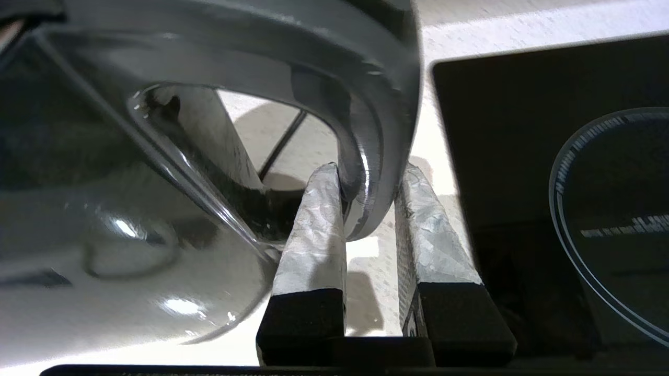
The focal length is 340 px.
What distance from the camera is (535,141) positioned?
0.881ft

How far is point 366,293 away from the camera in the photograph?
0.242 m

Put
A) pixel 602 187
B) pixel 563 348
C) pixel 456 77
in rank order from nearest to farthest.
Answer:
pixel 563 348 → pixel 602 187 → pixel 456 77

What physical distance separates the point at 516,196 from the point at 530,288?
0.067 m

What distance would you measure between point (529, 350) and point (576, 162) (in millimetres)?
145

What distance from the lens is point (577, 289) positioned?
22.3 cm

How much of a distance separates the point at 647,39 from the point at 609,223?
18.3 centimetres

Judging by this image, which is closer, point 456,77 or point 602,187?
point 602,187

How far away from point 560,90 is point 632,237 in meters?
0.130

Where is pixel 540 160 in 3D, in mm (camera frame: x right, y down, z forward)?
(159, -24, 262)

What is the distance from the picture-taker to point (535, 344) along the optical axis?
0.213m

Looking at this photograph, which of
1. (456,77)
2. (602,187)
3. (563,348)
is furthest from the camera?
(456,77)

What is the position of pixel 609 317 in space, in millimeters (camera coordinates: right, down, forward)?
(175, 80, 214)

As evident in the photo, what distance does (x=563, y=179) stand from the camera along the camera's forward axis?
0.832 feet

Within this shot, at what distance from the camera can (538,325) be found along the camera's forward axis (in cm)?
21.7

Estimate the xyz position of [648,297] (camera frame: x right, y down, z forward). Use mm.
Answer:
(202, 68, 216)

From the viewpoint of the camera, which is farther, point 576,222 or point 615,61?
point 615,61

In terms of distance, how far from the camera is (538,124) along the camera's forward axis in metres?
0.274

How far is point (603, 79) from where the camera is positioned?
0.929 ft

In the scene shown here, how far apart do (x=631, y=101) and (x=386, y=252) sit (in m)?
0.234

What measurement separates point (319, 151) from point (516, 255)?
17.0 cm

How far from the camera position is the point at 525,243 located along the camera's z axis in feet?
0.783

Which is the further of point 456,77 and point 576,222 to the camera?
point 456,77
